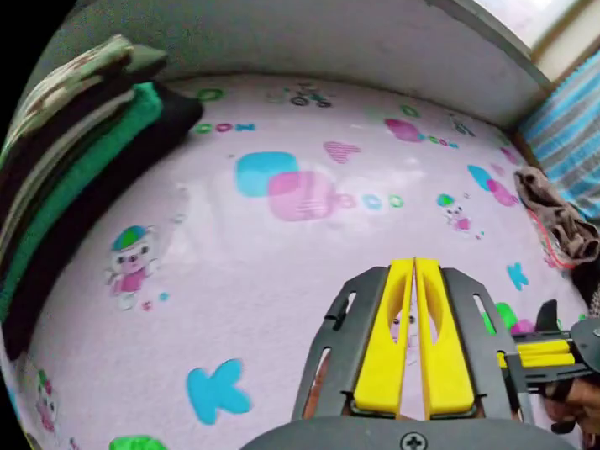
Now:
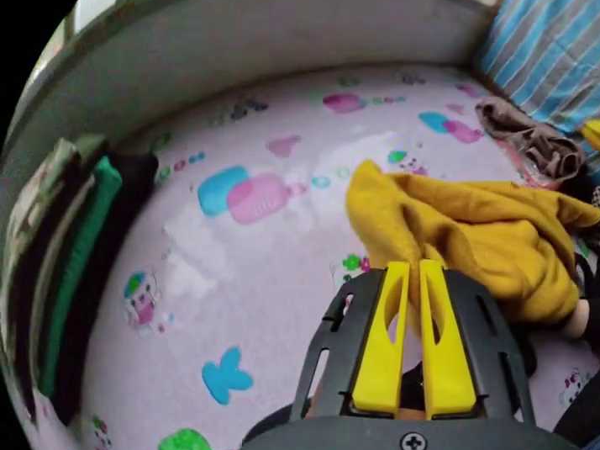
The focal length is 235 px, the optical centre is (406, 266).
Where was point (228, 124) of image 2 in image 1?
[288, 108]
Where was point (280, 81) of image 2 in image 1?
[343, 85]
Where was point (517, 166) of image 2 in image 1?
[542, 239]
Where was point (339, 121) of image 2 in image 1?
[397, 146]
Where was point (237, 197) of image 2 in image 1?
[280, 186]
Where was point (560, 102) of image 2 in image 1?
[590, 188]
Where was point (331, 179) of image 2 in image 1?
[382, 203]
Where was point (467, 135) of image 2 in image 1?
[505, 198]
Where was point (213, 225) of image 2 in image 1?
[244, 207]
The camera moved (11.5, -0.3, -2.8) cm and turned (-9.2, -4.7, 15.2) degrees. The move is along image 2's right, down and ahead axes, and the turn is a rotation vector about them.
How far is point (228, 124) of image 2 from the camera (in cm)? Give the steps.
In image 1: (288, 108)
Lens distortion: too large to triangulate
Estimated depth ≈ 51.5 cm
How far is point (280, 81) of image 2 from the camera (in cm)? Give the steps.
In image 1: (343, 85)
Lens distortion: too large to triangulate
Estimated depth ≈ 65.7 cm
